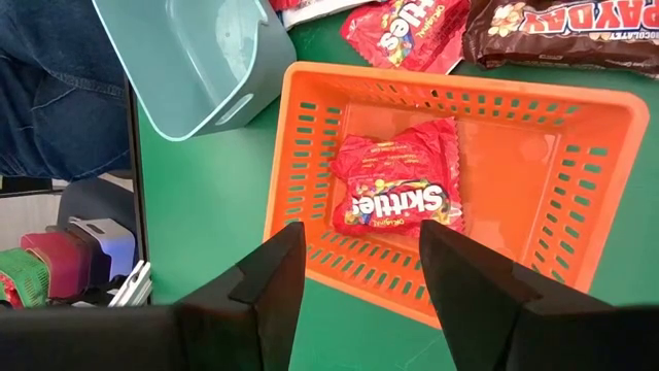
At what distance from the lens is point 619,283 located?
0.553 feet

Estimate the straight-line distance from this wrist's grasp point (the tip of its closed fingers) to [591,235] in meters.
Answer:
0.094

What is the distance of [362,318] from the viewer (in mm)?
237

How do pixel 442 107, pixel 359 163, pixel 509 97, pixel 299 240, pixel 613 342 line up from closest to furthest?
1. pixel 613 342
2. pixel 299 240
3. pixel 509 97
4. pixel 442 107
5. pixel 359 163

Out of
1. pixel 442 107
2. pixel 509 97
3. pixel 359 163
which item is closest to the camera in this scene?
pixel 509 97

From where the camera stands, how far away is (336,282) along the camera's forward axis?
0.601 feet

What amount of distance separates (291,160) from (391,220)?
70 millimetres

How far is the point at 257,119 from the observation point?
25.9cm

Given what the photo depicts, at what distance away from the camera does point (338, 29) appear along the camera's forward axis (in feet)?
0.723

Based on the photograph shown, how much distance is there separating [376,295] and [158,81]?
212mm

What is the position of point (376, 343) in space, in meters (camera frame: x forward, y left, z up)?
(0.234, -0.034, -0.110)

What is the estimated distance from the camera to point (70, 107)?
0.502 meters

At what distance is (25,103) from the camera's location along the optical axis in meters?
0.515

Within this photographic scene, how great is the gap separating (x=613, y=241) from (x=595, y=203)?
0.057 m

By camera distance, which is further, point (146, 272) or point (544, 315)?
point (146, 272)

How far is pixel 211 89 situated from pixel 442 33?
0.182m

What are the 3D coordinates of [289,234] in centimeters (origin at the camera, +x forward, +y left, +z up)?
(9.4, 1.0, -1.3)

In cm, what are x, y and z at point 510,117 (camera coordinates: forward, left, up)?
(17.2, -9.5, 3.5)

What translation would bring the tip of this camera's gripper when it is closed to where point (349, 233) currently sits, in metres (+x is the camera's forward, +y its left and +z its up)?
(0.112, -0.004, -0.013)

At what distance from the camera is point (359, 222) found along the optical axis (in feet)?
0.698

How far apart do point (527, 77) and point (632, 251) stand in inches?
4.01

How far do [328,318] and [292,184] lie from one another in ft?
0.373

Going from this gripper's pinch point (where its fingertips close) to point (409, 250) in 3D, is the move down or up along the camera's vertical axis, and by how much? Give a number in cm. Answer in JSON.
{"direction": "down", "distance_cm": 2.3}

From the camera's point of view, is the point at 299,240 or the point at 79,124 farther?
the point at 79,124

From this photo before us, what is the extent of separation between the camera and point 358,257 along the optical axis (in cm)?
21.1

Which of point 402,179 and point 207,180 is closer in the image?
point 402,179

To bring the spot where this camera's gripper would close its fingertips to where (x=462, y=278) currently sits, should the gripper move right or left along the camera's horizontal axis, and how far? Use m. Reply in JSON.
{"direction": "right", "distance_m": 0.021}
